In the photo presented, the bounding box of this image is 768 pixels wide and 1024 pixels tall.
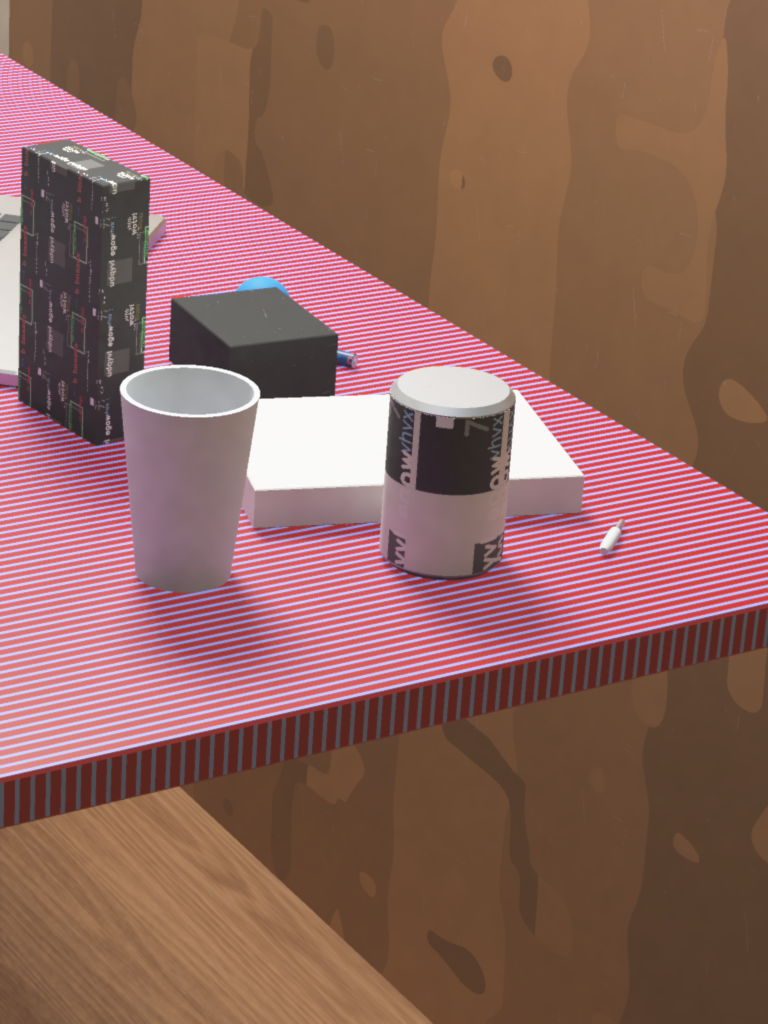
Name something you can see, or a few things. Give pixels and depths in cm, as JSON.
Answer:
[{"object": "cup", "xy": [186, 471], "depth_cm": 170.4}, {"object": "box", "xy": [81, 286], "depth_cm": 190.6}]

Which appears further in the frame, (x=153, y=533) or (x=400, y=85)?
(x=400, y=85)

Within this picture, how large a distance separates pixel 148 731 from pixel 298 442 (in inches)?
13.87

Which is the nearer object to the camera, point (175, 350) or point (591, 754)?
point (175, 350)

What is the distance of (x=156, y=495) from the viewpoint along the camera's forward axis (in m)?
1.716

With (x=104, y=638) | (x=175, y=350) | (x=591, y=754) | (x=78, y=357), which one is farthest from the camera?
(x=591, y=754)

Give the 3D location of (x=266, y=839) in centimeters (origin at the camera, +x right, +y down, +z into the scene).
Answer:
(-12.6, 35.1, 323.3)

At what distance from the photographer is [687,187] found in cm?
241.4

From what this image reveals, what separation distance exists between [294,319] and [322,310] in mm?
156

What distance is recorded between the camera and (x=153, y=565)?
5.710 feet

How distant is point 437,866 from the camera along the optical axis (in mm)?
2931

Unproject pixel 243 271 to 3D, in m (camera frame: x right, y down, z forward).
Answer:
(-0.105, -0.180, 2.260)

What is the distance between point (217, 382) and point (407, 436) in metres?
0.115

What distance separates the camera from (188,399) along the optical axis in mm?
1762

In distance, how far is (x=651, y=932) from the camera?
8.639ft

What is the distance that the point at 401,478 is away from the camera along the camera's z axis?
69.44 inches

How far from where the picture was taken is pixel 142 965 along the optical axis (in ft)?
10.014

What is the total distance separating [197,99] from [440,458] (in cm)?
141.9
